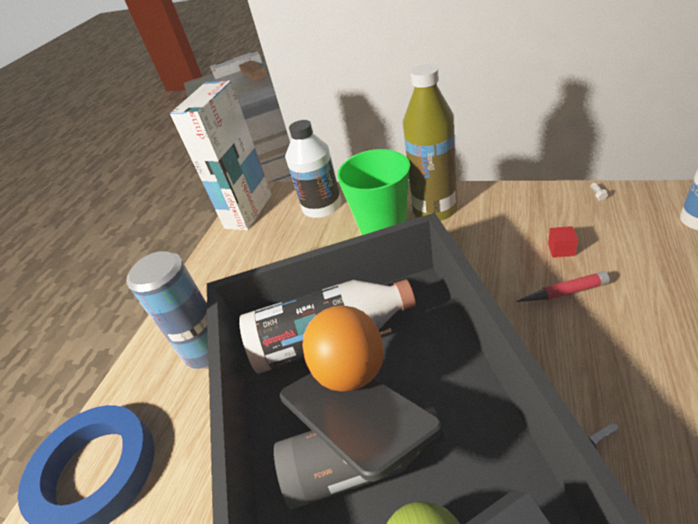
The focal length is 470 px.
**Question:** Out of the marker at (x=569, y=287) and the phone at (x=363, y=424), which is closer in?
**Answer:** The phone

**Question:** Guess how far the spot at pixel (x=273, y=441) is from the lens.
**Answer:** 43 cm

**Question:** Between the box at (x=223, y=153) and the can at (x=173, y=304), which is further from where the shot was taken?
**Answer:** The box

**Question:** Does the camera see the spot at pixel (x=544, y=414) from a shorter distance than the spot at pixel (x=222, y=129)?
**Answer:** Yes

**Question:** Quick check: how far is the phone at (x=363, y=424) from the marker at (x=569, y=287)?
**Answer:** 27 cm

**Question:** What's the extra depth of the spot at pixel (x=142, y=247) beyond the spot at pixel (x=232, y=304)?
**Answer:** 131 cm

**Question:** Which of the two, the spot at pixel (x=585, y=361) or the spot at pixel (x=390, y=191), is further from the camera?
**Answer:** The spot at pixel (x=390, y=191)

